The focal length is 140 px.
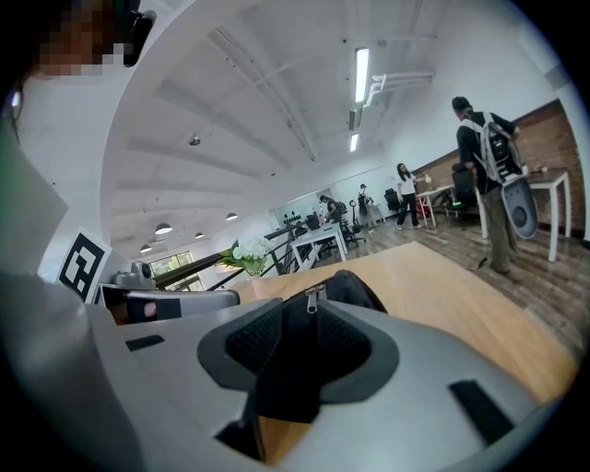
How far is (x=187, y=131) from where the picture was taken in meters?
2.047

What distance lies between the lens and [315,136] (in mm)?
3900

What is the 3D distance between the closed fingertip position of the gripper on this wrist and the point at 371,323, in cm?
6.5

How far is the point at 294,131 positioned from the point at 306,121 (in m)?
0.420

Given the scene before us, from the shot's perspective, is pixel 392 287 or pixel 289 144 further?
pixel 289 144

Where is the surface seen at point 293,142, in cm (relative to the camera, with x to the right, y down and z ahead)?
(-8.8, -280.5, 389.3)

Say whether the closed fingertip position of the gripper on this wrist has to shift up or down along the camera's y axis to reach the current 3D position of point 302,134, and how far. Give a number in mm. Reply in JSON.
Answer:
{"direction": "up", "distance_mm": 2840}

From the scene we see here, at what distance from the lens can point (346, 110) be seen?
2792mm

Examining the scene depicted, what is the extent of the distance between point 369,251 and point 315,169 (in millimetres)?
4134

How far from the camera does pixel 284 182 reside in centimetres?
573.6

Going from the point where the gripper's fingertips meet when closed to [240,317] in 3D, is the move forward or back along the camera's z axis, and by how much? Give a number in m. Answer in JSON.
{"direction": "back", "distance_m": 0.036}

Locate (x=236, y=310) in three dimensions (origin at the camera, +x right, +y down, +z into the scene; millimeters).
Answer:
(-39, 50, 79)

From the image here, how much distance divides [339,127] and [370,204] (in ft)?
8.748

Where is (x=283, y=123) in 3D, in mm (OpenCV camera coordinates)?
(-320, -2697, 2903)

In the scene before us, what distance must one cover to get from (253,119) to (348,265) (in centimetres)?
348.9

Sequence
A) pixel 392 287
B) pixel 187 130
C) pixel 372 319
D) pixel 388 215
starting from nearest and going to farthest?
pixel 372 319, pixel 392 287, pixel 187 130, pixel 388 215

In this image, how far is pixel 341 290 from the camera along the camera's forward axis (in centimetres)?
14.5

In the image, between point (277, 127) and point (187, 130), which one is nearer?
point (187, 130)

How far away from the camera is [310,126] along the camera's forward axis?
333.8 centimetres

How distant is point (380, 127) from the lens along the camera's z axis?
3280 millimetres

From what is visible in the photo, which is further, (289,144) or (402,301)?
(289,144)

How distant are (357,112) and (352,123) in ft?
1.509

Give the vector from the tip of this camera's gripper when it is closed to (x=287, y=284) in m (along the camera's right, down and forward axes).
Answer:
(-0.040, 0.210, 0.566)

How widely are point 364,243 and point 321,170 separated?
3.614 meters

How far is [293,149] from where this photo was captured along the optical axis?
4.345 m

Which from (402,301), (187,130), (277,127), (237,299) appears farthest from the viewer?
(277,127)

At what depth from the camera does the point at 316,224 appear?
365.3 centimetres
